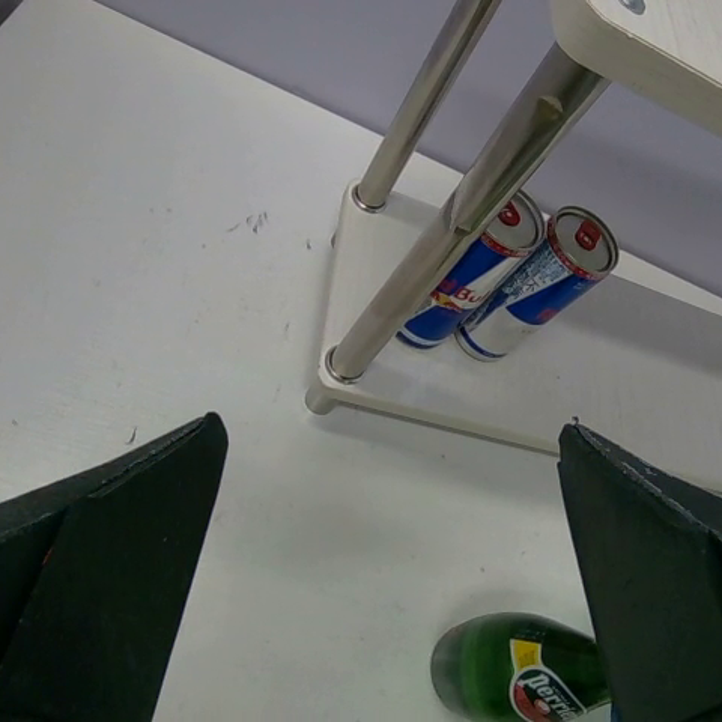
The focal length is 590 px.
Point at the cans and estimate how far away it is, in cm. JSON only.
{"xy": [513, 277], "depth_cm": 40.0}
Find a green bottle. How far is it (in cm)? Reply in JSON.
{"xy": [528, 668], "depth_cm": 33.2}
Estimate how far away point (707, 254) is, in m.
0.70
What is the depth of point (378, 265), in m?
0.47
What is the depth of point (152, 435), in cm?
40.0
